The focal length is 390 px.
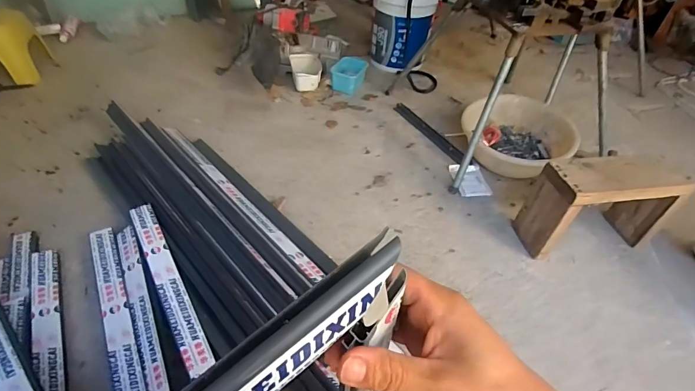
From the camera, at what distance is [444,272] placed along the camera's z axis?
108.3 centimetres

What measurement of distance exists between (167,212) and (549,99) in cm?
149.6

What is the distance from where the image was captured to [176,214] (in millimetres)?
1046

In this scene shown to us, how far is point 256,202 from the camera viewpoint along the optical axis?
1.15 metres

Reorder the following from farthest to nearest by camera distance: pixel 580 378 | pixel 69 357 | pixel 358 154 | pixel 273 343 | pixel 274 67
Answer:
1. pixel 274 67
2. pixel 358 154
3. pixel 580 378
4. pixel 69 357
5. pixel 273 343

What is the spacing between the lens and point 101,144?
131.8 centimetres

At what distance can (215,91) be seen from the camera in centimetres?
165.8

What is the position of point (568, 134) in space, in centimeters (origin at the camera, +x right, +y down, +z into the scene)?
(76.7, -21.3, 139.6)

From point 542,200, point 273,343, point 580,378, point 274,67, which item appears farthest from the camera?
point 274,67

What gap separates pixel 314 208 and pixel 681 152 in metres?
1.61

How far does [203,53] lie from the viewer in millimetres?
1882

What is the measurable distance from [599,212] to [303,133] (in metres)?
1.03

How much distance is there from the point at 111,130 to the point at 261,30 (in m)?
0.78

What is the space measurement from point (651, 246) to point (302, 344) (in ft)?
4.51

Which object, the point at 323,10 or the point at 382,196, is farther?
the point at 323,10

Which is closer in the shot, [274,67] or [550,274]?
[550,274]

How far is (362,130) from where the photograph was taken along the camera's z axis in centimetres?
152.4

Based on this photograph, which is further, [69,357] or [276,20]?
[276,20]

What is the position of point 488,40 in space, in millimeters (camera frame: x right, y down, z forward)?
(808, -887, 2290)

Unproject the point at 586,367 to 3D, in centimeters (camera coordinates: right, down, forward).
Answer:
(55.5, 39.9, 92.6)

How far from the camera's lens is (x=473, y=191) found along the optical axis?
50.48 inches

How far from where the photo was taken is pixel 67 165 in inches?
49.46

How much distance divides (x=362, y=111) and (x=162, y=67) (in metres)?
0.97
